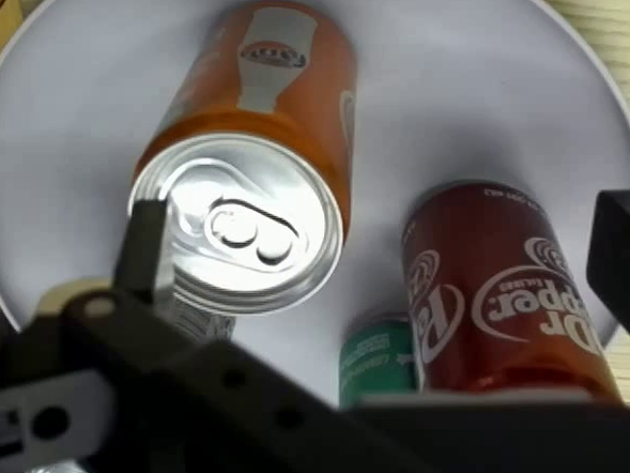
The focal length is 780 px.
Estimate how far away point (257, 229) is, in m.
0.188
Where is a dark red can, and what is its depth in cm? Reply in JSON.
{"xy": [506, 337], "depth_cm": 21.8}
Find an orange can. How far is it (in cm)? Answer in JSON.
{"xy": [244, 161], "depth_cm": 18.1}
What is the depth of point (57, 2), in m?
0.268
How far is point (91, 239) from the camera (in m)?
0.329
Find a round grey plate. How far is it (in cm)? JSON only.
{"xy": [491, 102], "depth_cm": 27.3}
